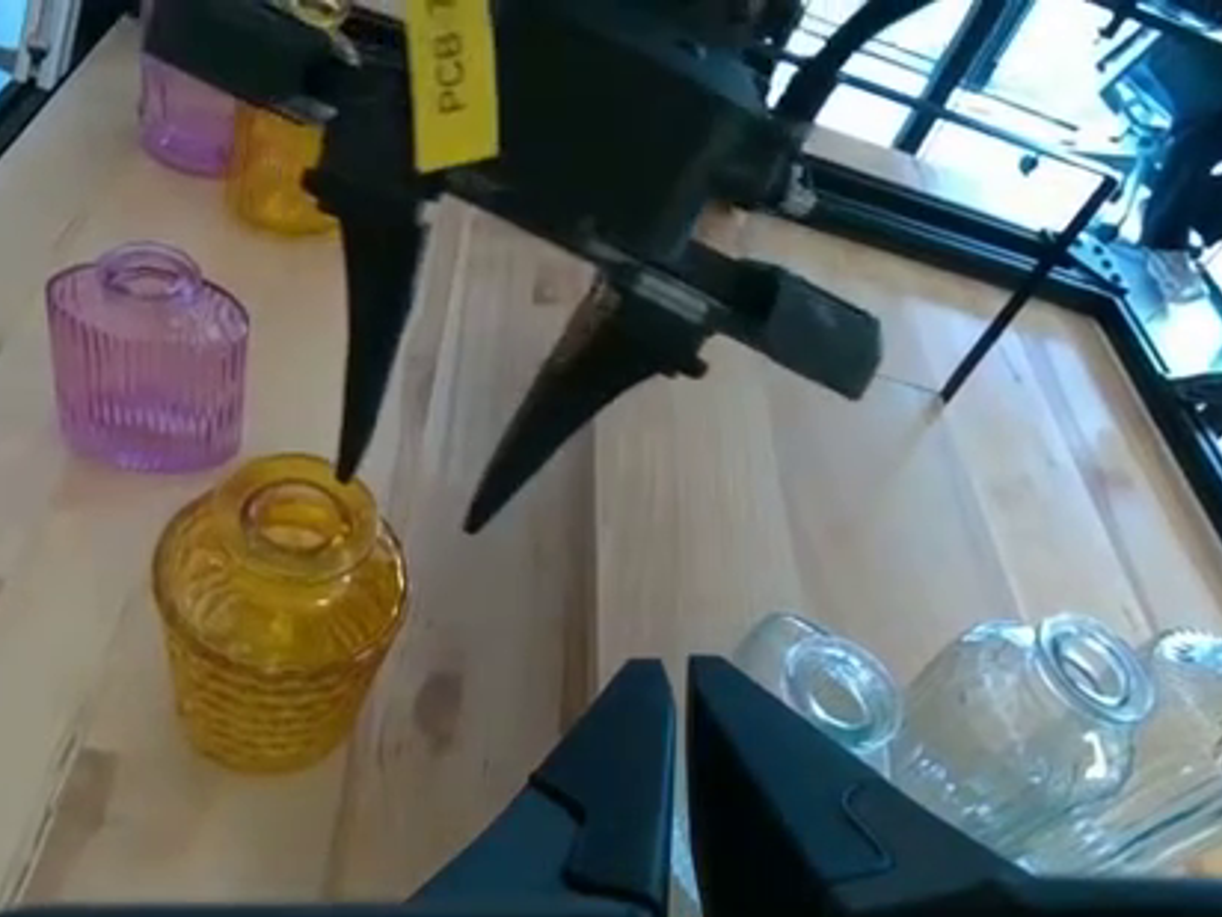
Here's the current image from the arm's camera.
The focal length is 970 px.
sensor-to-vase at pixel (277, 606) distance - 10 inches
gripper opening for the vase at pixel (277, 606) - 3 inches
